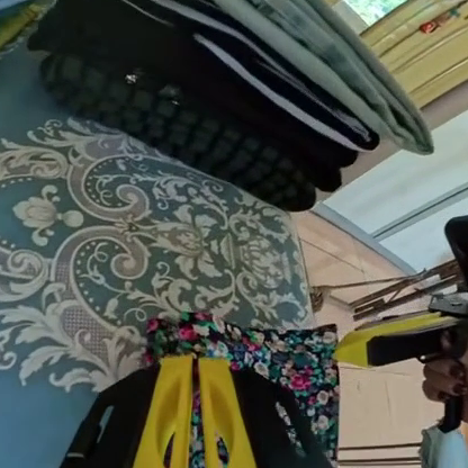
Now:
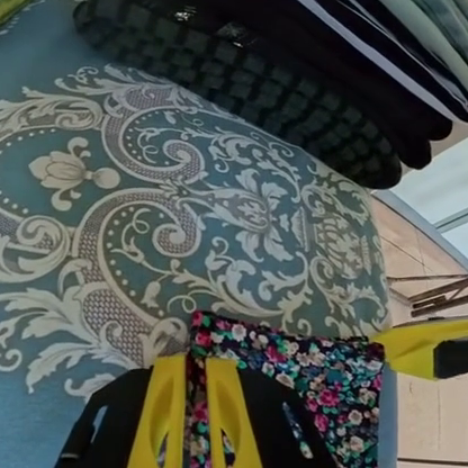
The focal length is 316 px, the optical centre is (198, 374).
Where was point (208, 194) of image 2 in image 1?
[152, 228]
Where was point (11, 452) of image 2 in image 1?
[11, 432]
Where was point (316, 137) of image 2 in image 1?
[242, 173]
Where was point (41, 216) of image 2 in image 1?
[25, 250]
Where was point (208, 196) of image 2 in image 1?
[152, 229]
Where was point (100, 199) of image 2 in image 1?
[69, 236]
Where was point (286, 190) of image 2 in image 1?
[215, 220]
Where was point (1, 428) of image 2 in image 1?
[2, 413]
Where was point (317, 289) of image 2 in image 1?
[243, 298]
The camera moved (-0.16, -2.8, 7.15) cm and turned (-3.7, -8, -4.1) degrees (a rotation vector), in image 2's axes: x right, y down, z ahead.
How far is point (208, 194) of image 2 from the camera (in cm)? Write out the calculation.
Same point in image 1: (152, 228)
Lens distortion: too large to triangulate
Estimated depth ≈ 26.2 cm
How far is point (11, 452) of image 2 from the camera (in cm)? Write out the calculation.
Same point in image 1: (11, 432)
Lens distortion: too large to triangulate
Estimated depth ≈ 17.7 cm
